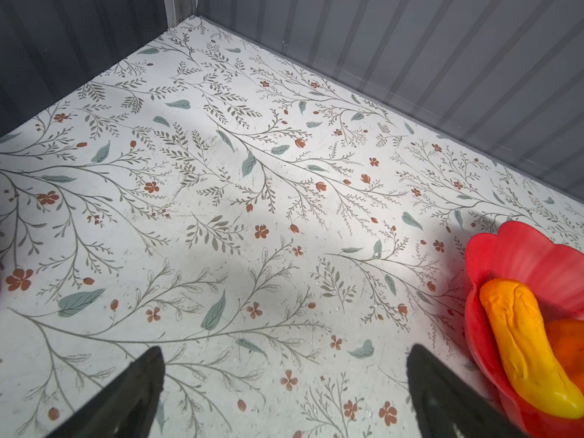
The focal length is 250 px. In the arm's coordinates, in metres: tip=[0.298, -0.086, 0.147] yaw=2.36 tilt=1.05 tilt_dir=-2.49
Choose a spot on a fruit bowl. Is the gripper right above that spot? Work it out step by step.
Fruit bowl: at (575, 291)
Spot straight below the gripper: (244, 375)
Gap right in the picture ~ 0.395 m
Gap up in the picture ~ 0.082 m
Picture right, in the arm's axes = (cos(yaw), sin(yaw)) = (cos(2.36), sin(2.36)) = (-0.710, 0.704)
Picture up, in the arm's axes = (-sin(yaw), cos(yaw)) = (-0.704, -0.710)
Move = gap right * picture right + gap up * picture up = 0.395 * (-0.710, 0.704) + 0.082 * (-0.704, -0.710) = (-0.338, 0.220) m
New position = tip + move = (0.298, -0.086) + (-0.338, 0.220) = (-0.040, 0.134) m
Distance to move = sqrt((-0.338)**2 + 0.220**2) = 0.403 m
Lined up (within 0.02 m)? 0.403 >= 0.02, so no
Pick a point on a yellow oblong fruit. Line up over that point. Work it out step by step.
Yellow oblong fruit: at (538, 379)
Spot straight below the gripper: (244, 375)
Gap right in the picture ~ 0.267 m
Gap up in the picture ~ -0.005 m
Picture right, in the arm's axes = (cos(yaw), sin(yaw)) = (cos(2.36), sin(2.36)) = (-0.710, 0.704)
Picture up, in the arm's axes = (-sin(yaw), cos(yaw)) = (-0.704, -0.710)
Move = gap right * picture right + gap up * picture up = 0.267 * (-0.710, 0.704) + (-0.005) * (-0.704, -0.710) = (-0.186, 0.192) m
New position = tip + move = (0.298, -0.086) + (-0.186, 0.192) = (0.112, 0.106) m
Distance to move = sqrt((-0.186)**2 + 0.192**2) = 0.267 m
Lined up before the move (within 0.02 m)? 0.267 >= 0.02, so no
